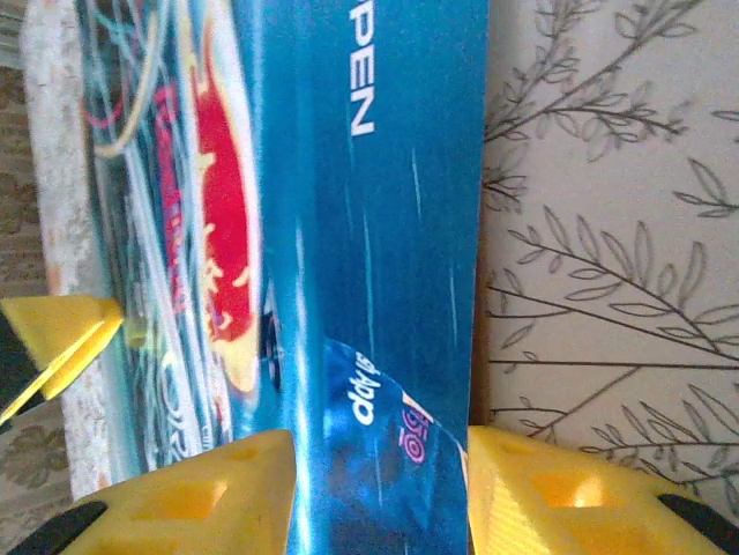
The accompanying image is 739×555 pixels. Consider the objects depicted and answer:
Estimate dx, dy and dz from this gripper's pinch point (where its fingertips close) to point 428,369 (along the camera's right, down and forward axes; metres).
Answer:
(0.011, -0.015, 0.008)

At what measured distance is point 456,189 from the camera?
0.305 ft

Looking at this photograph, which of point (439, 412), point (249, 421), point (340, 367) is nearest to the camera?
point (439, 412)

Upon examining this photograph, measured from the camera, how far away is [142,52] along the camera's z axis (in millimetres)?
214

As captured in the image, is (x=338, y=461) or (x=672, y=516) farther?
(x=338, y=461)

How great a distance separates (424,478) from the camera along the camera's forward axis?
0.105 m

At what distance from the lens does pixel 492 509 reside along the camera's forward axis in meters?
0.073

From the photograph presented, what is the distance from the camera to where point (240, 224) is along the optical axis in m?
0.157

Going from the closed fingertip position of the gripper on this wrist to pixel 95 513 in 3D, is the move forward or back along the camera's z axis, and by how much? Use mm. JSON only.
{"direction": "back", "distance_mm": 33}

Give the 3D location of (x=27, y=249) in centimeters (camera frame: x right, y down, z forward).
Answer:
(-39.2, -3.2, 50.5)

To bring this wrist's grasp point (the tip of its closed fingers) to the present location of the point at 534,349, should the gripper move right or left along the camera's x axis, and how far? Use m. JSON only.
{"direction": "right", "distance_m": 0.029}

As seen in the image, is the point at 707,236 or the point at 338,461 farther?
the point at 338,461

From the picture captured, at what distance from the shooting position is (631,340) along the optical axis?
73 millimetres

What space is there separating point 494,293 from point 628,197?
3.0cm

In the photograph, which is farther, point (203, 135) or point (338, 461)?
point (203, 135)

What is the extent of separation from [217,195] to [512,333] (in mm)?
124

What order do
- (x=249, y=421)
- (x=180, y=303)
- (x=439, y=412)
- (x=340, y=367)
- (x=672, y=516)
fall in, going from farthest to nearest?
1. (x=180, y=303)
2. (x=249, y=421)
3. (x=340, y=367)
4. (x=439, y=412)
5. (x=672, y=516)

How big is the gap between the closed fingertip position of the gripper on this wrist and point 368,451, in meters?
0.027

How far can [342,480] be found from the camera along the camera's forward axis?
0.127m

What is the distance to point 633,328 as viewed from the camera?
0.073 metres

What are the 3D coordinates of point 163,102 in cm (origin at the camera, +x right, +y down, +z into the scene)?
(-9.4, -7.8, 20.0)

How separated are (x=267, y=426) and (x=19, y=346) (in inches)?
4.82

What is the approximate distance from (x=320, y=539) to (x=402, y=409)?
0.062 metres

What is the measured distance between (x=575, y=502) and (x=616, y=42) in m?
0.074

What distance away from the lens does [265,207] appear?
145 mm

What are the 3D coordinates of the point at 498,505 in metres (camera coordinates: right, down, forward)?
(0.020, 0.036, 0.070)

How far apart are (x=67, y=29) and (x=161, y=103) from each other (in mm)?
191
